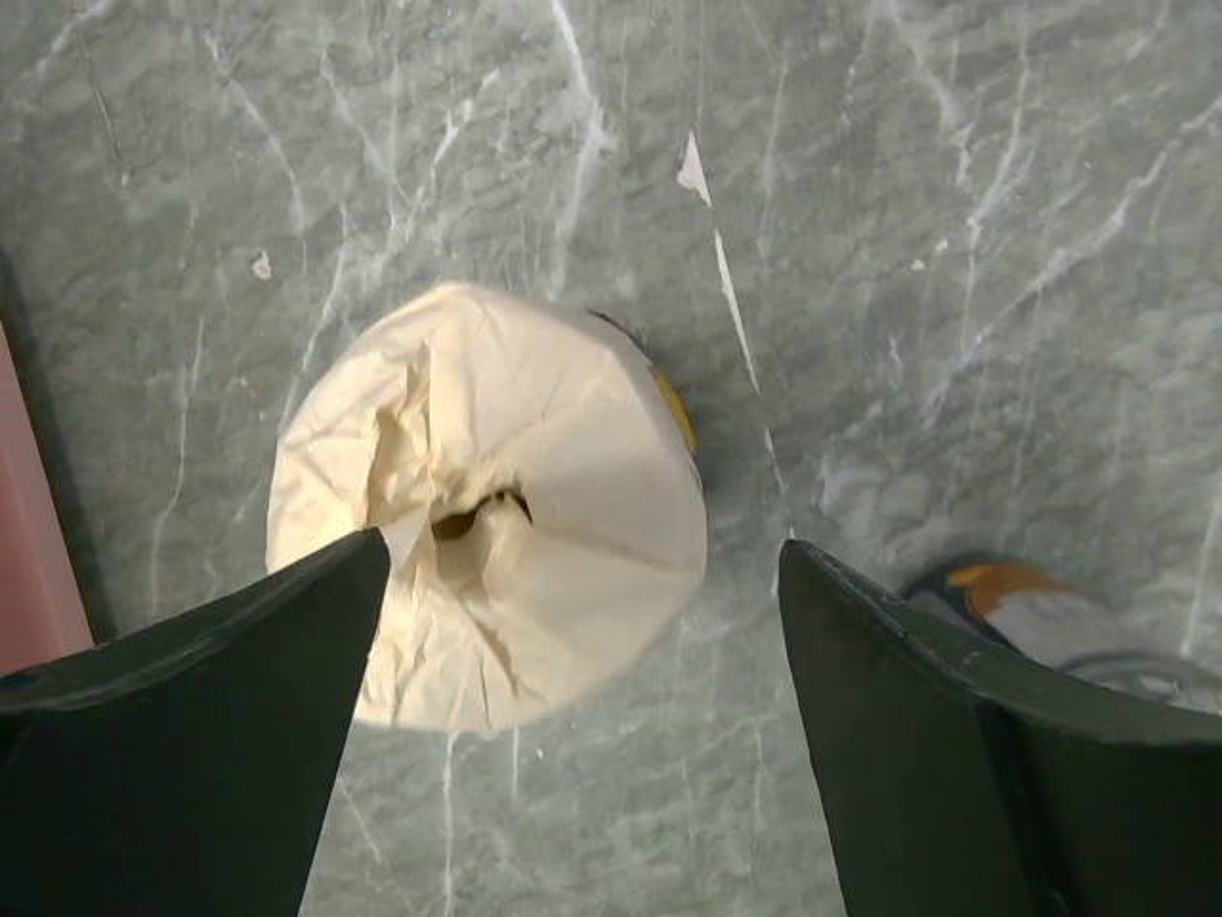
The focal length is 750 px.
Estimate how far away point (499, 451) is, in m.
0.183
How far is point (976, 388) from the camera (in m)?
0.280
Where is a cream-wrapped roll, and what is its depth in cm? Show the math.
Location: (489, 428)
Edges: (375, 326), (590, 687)
Apparent span = √((590 − 375)² + (687 − 326)²) = 420 px
True span ≈ 10.8 cm
Distance from the camera = focal length × true span ÷ apparent span = 750 × 10.8 ÷ 420 = 19.3 cm
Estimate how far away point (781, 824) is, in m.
0.313
